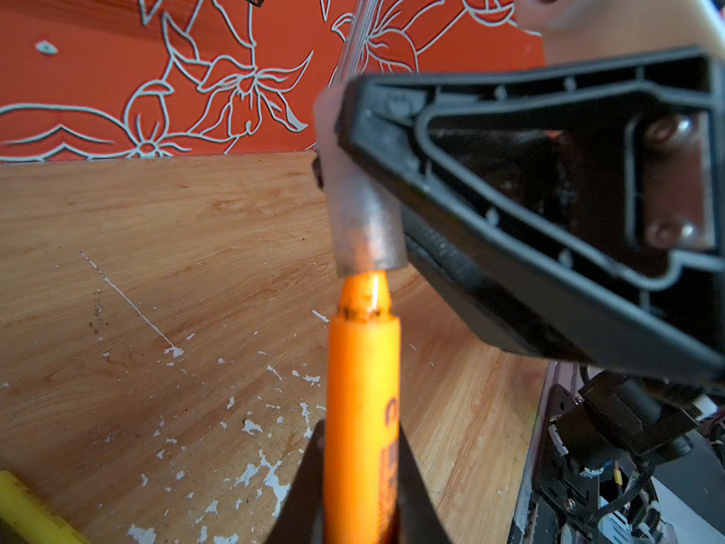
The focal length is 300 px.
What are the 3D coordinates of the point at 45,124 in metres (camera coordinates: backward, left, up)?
(-0.417, 0.460, 0.199)

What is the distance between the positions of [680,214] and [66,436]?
0.36m

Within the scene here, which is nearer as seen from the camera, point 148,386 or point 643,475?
point 148,386

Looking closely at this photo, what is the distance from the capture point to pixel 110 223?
387 mm

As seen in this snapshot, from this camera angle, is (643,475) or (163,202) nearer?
(643,475)

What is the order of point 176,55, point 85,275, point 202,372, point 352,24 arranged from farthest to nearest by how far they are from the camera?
point 352,24 → point 176,55 → point 85,275 → point 202,372

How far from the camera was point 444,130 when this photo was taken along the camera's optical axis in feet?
0.22

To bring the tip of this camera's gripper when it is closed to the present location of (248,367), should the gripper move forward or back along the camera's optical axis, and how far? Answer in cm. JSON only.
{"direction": "forward", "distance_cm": 23.1}

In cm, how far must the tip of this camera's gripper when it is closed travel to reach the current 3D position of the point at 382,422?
4.3

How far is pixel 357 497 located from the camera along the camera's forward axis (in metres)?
0.06

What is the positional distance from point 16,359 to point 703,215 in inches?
16.32

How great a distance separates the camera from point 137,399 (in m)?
0.27

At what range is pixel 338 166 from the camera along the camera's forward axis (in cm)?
6.4

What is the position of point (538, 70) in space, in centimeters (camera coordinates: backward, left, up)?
(-6.7, -3.9, 4.1)

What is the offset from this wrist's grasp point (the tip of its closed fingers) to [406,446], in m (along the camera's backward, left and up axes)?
(0.012, -0.016, 0.005)

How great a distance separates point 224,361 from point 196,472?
0.10 m

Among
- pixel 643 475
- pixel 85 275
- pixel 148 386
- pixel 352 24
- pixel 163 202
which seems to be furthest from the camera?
pixel 352 24

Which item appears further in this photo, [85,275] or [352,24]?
[352,24]

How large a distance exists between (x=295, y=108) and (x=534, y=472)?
799mm

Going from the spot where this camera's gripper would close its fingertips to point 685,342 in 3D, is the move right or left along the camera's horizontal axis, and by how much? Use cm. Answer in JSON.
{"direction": "right", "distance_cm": 6.5}

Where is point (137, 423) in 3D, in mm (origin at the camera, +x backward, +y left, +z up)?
(-254, 191, -119)

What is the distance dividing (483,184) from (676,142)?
0.04 metres

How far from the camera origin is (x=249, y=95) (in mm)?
630

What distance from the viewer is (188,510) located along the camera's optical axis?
23.1cm

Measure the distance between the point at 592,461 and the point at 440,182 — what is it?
1.526 feet

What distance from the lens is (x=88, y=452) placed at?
22.9 centimetres

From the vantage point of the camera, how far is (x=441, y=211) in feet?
0.20
